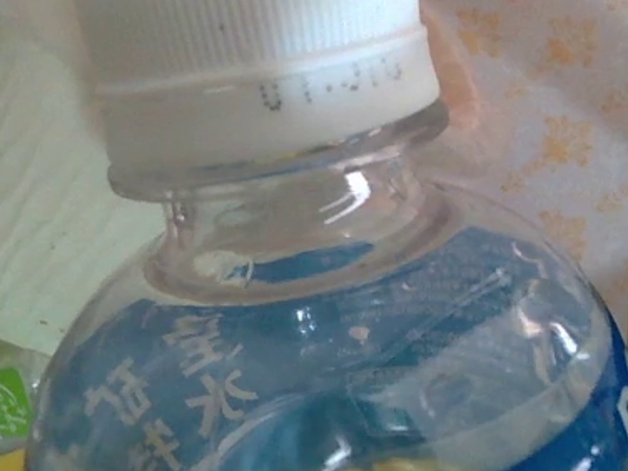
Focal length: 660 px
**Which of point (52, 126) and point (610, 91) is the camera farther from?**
point (610, 91)

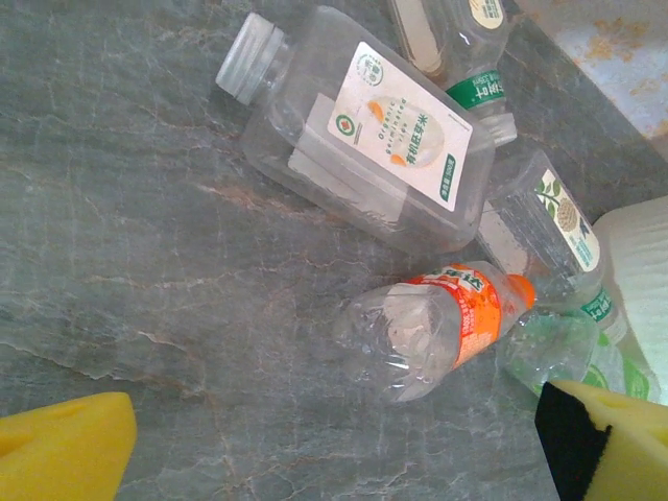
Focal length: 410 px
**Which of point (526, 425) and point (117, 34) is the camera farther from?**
point (526, 425)

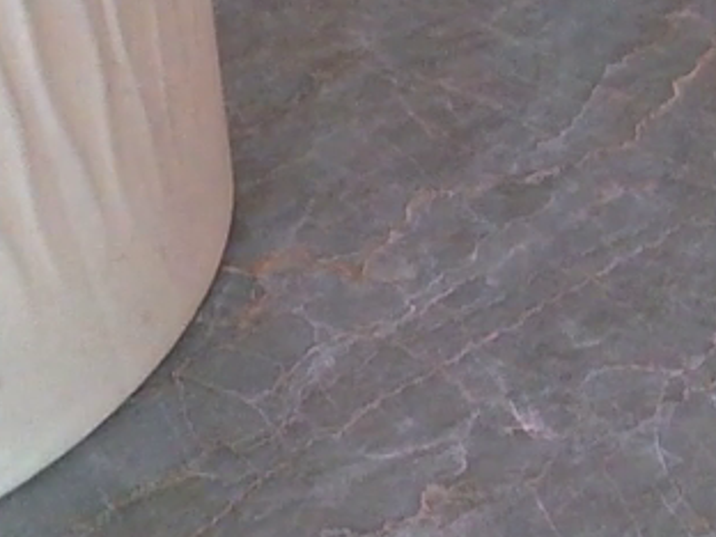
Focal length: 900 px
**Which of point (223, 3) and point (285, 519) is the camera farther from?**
point (223, 3)

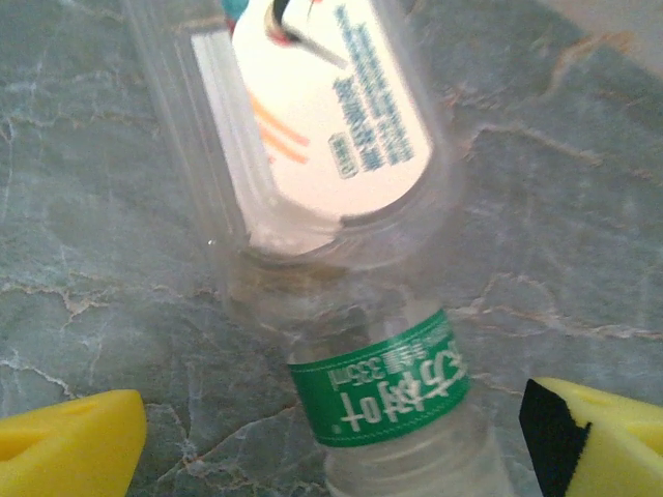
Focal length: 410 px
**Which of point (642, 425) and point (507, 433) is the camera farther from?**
point (507, 433)

